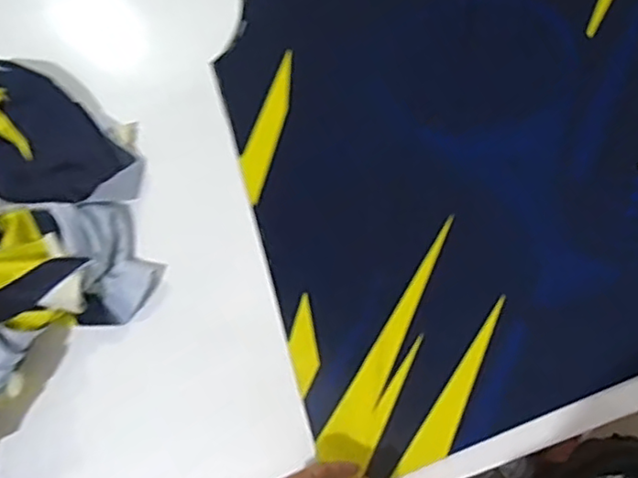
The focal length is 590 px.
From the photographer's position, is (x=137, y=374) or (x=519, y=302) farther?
(x=137, y=374)

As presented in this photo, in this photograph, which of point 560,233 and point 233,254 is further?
point 233,254

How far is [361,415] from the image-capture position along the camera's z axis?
0.64 meters

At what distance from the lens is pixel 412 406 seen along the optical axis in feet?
2.09

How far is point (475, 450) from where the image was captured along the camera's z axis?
24.28 inches

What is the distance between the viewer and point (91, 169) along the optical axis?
74.8 cm

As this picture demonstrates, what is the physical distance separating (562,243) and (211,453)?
46.8 centimetres

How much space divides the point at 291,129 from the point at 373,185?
0.404 ft

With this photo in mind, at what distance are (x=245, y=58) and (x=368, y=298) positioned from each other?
1.147 feet

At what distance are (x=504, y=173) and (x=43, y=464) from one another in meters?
0.57

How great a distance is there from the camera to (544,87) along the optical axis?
0.69 metres

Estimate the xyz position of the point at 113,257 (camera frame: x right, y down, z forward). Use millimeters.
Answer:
(-211, 17, 716)

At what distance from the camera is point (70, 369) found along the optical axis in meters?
0.71

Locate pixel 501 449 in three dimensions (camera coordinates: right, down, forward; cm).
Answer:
(19.5, 22.3, 61.3)

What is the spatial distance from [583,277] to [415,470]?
277mm

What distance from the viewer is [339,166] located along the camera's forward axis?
0.70 metres

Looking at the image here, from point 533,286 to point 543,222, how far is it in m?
0.08

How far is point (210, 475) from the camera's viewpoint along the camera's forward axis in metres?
0.73

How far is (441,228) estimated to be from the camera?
2.227 ft

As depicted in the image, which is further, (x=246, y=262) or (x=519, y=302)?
(x=246, y=262)

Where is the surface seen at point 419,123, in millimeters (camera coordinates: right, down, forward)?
(121, -139, 687)
